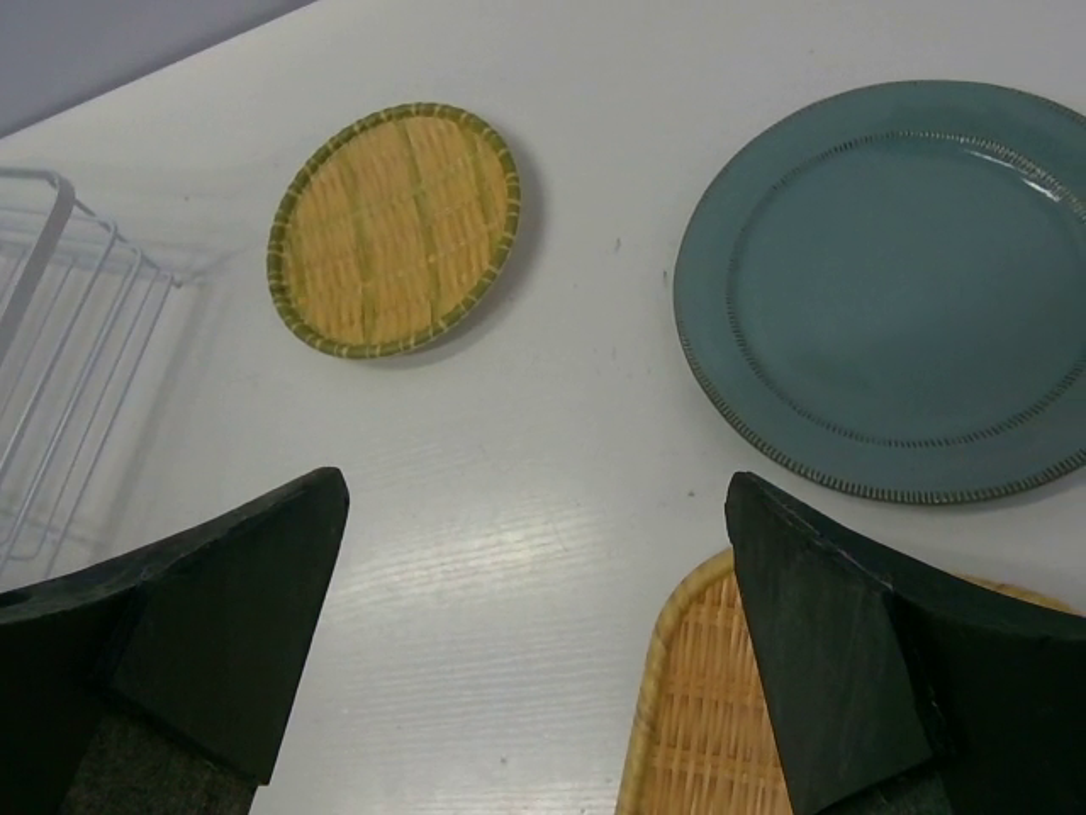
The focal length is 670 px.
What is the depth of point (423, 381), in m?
0.40
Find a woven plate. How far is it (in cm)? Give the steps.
Location: (394, 228)
Edges: (293, 330), (493, 130)
Apparent size = √((493 − 293)² + (330 − 130)²) = 283 px
Real size ≈ 17.5 cm
Distance from the camera = focal length × real size ÷ apparent size = 670 × 17.5 ÷ 283 = 41.4 cm
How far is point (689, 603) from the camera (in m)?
0.30
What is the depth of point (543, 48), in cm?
44.5
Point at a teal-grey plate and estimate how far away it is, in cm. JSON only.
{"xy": [879, 270], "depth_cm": 33.3}
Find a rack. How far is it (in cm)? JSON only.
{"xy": [85, 296], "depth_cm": 50.7}
